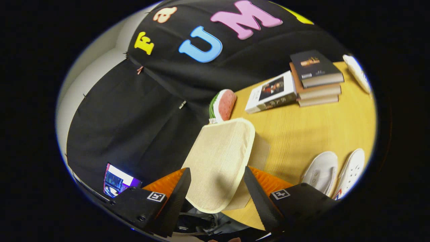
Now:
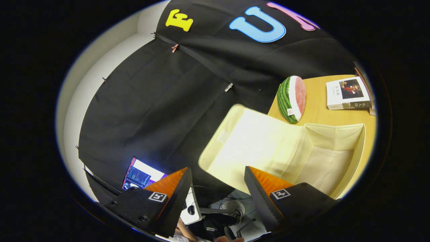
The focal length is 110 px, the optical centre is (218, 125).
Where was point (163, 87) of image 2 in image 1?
[130, 106]
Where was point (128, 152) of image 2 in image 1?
[104, 159]
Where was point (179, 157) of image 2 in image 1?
[143, 164]
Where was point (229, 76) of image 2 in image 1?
[182, 94]
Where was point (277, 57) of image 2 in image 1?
[217, 75]
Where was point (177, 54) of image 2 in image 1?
[141, 76]
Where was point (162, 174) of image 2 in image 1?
[132, 178]
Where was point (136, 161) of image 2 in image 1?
[110, 166]
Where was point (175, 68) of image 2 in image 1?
[139, 89]
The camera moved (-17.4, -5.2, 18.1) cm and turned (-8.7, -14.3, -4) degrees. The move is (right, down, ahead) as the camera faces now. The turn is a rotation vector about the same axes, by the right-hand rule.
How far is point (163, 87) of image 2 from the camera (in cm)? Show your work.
Match in image 1: (130, 106)
Lens distortion: too large to triangulate
Estimated depth: about 73.7 cm
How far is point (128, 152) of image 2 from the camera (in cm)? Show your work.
Match in image 1: (104, 159)
Lens distortion: too large to triangulate
Estimated depth: about 64.6 cm
